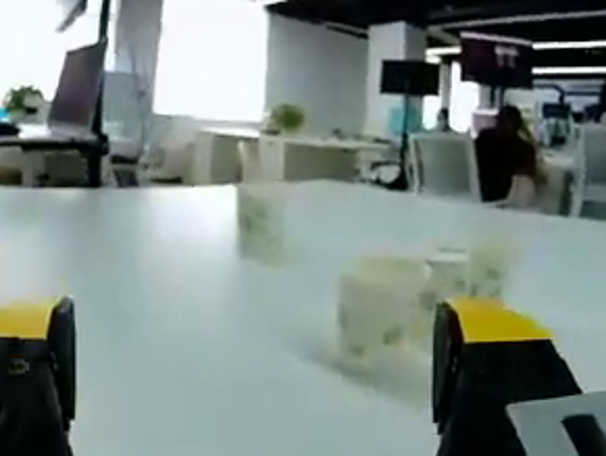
Work out how far the single cup at (x=263, y=221) is from the camera's viewpoint. 0.59 metres
Work out how far pixel (x=596, y=9) is from the camera's viewpoint. 4.54 metres
Work out how far pixel (x=3, y=38) is from the camera's viewpoint. 3.63 metres
Work out how far pixel (x=579, y=330) is from the camera's viewpoint. 0.38 metres
Work out how far pixel (x=425, y=3) is from the camera's viewpoint. 5.60 metres
Work out how far pixel (x=225, y=94) is from the camera's viewpoint. 5.74 metres
Looking at this photo, what's the depth of pixel (x=265, y=103)? 6.15 metres
